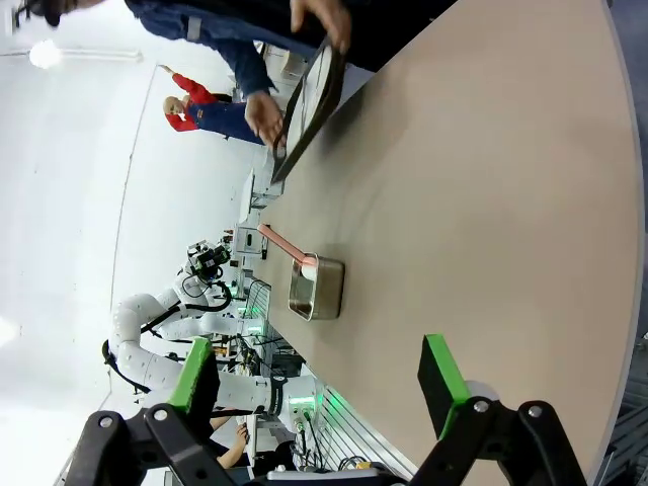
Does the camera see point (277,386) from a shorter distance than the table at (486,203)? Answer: No
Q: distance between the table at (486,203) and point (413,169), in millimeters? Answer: Roughly 159mm
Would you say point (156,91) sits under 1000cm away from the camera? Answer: Yes
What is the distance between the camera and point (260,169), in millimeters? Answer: Roughly 4512mm
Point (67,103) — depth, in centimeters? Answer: Roughly 406.1cm
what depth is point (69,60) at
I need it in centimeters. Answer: Roughly 399.3cm
